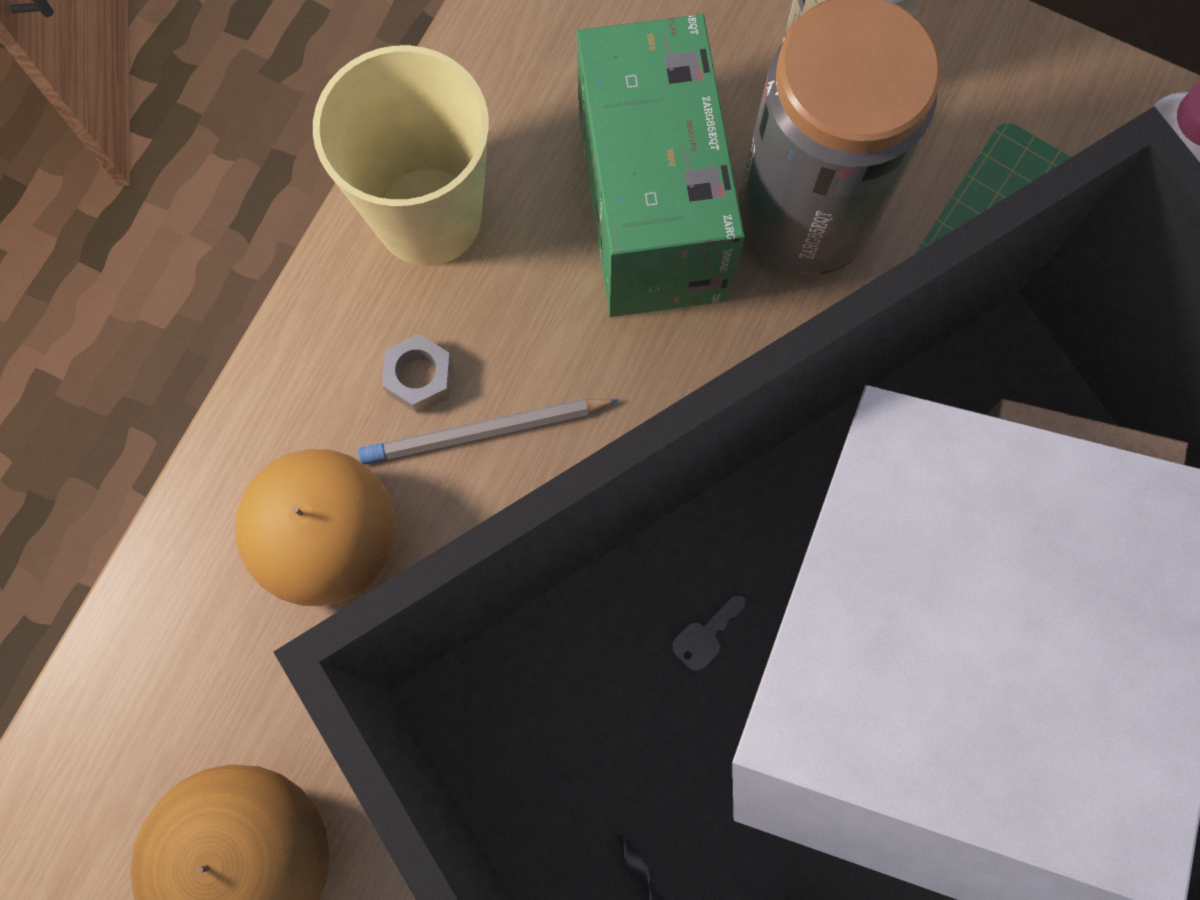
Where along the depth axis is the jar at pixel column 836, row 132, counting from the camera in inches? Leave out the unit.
22
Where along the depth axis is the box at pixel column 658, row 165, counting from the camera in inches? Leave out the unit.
24
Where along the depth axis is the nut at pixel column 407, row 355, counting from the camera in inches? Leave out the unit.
26
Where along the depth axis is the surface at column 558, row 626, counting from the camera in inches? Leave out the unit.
25
